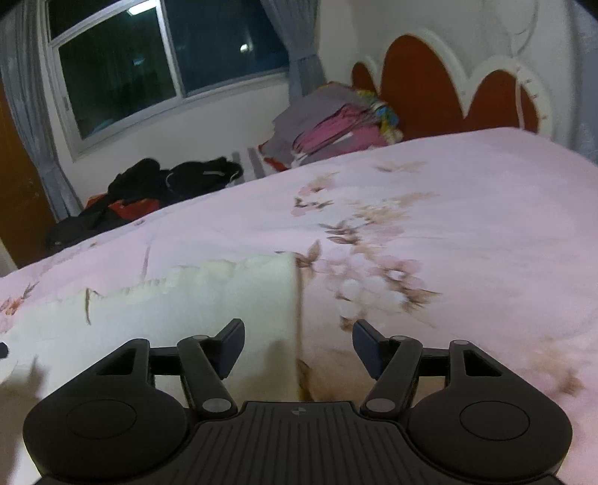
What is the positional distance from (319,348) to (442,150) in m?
0.452

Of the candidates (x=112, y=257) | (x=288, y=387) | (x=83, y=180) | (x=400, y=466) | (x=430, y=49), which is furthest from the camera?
(x=83, y=180)

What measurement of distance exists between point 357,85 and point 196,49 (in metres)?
1.076

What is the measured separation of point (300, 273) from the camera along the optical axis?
0.270 m

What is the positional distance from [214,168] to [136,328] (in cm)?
107.8

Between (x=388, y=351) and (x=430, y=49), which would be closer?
(x=388, y=351)

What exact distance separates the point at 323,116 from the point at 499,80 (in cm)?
81.5

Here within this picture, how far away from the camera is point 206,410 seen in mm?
55

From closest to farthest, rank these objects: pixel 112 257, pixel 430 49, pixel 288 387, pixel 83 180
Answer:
pixel 288 387, pixel 112 257, pixel 430 49, pixel 83 180

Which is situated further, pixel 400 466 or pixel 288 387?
pixel 288 387

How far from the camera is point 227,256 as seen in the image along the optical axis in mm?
307

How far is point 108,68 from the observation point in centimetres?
119.0

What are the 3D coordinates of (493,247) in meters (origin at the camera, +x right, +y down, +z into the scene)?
(0.202, -0.011, 0.241)

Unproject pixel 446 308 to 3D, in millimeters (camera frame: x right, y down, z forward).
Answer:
(120, 41, 203)

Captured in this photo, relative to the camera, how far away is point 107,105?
1.334 meters

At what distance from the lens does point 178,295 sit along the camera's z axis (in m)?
0.265

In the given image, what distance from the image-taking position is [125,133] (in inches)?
57.38

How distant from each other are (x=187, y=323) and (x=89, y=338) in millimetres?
131

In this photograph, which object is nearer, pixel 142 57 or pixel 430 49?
pixel 430 49

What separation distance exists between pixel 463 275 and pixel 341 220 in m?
0.157

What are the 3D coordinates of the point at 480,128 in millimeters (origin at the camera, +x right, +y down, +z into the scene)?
(656, -471, 773)

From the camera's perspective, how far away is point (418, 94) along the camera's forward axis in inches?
40.53

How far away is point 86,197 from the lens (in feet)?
5.077
